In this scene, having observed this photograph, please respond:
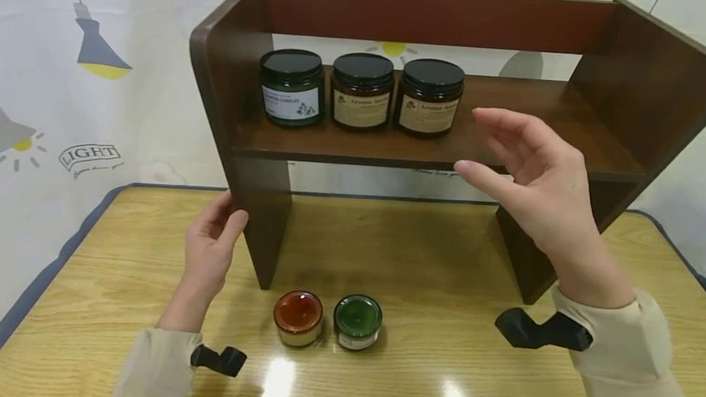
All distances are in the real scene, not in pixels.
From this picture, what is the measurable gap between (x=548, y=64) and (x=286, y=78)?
0.385 metres

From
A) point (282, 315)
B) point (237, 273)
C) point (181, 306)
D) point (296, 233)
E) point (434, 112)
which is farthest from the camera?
point (296, 233)

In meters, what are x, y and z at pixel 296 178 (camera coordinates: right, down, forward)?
(-0.102, -0.041, 0.658)

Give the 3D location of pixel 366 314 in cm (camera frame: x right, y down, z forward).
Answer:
(1.7, 15.9, 45.5)

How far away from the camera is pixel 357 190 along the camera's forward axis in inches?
26.11

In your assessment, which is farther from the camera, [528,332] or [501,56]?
[501,56]

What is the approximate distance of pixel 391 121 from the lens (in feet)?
1.233

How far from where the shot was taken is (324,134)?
0.358m

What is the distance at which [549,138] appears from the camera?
0.246 metres

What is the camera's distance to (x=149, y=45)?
19.03 inches

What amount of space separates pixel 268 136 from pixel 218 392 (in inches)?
13.45

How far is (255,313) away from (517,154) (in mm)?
409

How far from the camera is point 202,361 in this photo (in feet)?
1.220

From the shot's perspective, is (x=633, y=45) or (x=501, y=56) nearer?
(x=633, y=45)

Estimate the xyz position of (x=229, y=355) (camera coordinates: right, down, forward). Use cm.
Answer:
(-12.8, 18.1, 38.6)

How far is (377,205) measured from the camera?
669mm

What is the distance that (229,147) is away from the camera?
33.1cm

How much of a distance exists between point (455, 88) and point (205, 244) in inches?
12.10

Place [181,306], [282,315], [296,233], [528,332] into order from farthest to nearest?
[296,233] > [282,315] > [181,306] > [528,332]

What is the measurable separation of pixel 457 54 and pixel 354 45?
0.141 meters

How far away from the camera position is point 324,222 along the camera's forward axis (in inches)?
25.60

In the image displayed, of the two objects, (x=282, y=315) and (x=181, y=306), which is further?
(x=282, y=315)

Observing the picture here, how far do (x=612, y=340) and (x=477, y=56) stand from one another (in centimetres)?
40.1
